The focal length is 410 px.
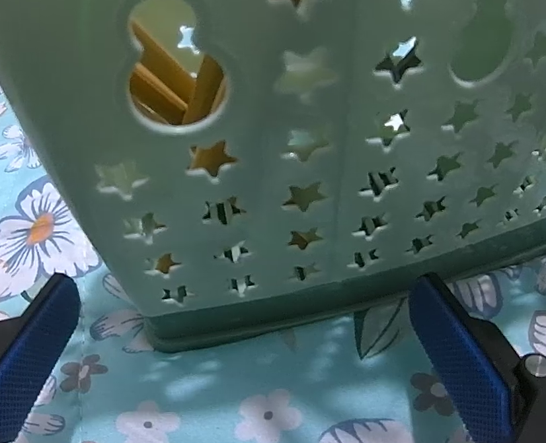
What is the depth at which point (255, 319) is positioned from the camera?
130mm

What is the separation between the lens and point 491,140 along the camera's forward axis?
3.37 inches

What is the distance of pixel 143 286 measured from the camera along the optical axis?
0.104 meters

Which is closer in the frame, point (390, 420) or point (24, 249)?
point (390, 420)

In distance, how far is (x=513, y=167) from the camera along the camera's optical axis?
9.6 centimetres

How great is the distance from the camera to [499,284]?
13.5 cm

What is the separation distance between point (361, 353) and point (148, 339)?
7.1 cm

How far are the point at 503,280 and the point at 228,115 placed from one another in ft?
0.405

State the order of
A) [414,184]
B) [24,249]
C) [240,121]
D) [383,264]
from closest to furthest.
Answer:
[240,121] < [414,184] < [383,264] < [24,249]

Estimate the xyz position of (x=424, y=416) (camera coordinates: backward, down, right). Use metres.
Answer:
(-0.110, 0.061, 0.047)

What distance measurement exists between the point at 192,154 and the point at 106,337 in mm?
92

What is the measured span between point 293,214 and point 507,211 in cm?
7.3

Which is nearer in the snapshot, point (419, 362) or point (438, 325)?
point (438, 325)

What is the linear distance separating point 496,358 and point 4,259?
0.190m

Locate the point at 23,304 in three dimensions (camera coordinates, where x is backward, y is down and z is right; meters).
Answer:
(-0.143, 0.037, -0.101)

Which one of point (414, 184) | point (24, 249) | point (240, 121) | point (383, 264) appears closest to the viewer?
point (240, 121)

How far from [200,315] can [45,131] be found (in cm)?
7.7

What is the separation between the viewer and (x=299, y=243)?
101mm

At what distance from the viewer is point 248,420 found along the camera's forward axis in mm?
114

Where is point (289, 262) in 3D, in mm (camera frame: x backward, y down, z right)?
(-107, 11, 4)

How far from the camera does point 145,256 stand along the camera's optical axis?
94 mm

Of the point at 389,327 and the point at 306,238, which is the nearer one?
the point at 306,238

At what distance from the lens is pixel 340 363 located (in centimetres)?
12.4
